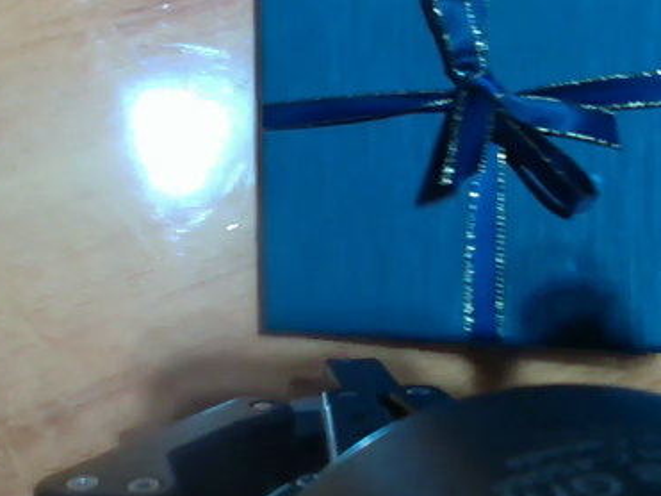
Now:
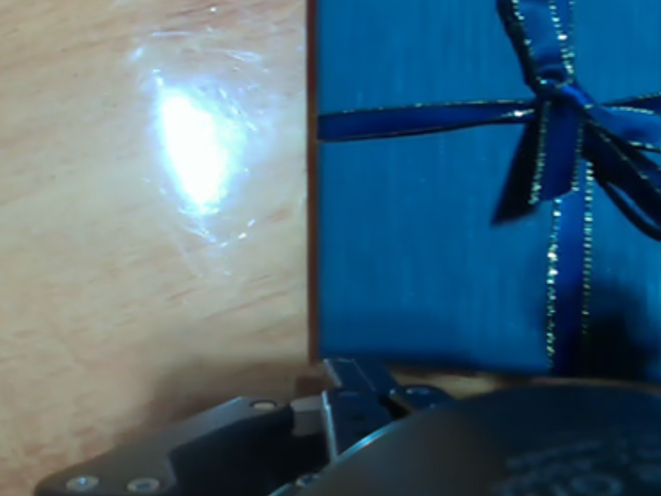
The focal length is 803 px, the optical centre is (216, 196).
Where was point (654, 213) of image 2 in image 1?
[559, 193]
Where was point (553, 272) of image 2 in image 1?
[469, 248]
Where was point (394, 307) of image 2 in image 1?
[330, 283]
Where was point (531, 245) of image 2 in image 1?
[452, 224]
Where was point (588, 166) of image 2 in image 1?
[500, 151]
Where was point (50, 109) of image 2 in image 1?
[12, 101]
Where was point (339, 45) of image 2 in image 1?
[280, 39]
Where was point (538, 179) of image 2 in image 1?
[451, 163]
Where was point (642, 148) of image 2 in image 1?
[548, 134]
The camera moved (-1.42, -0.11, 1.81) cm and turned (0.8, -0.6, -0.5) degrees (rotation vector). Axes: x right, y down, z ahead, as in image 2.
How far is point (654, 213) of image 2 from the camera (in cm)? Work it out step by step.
Match in image 1: (559, 193)
Lens distortion: small
With the camera's turn undone = (559, 193) rotated by (-0.8, 0.6, 0.5) degrees = (569, 207)
Shift in x = 569 - 654 = -85 px
Pixels from centre = 569 - 216 = 353 px
Depth = (focal length * move right - pixels from centre * move ahead) / shift = (803 * (-1.42) - 353 * 1.81) / (-85) = (-1140.26 - 638.93) / (-85) = -1779.19 / (-85) = 20.9 cm
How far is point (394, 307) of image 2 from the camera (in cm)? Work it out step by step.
Match in image 1: (330, 283)
Lens distortion: small
With the camera's turn undone = (330, 283) rotated by (-0.8, 0.6, 0.5) degrees = (338, 296)
Shift in x = 338 - 394 = -56 px
Pixels from centre = 338 - 216 = 122 px
Depth = (focal length * move right - pixels from centre * move ahead) / shift = (803 * (-1.42) - 122 * 1.81) / (-56) = (-1140.26 - 220.82) / (-56) = -1361.08 / (-56) = 24.3 cm
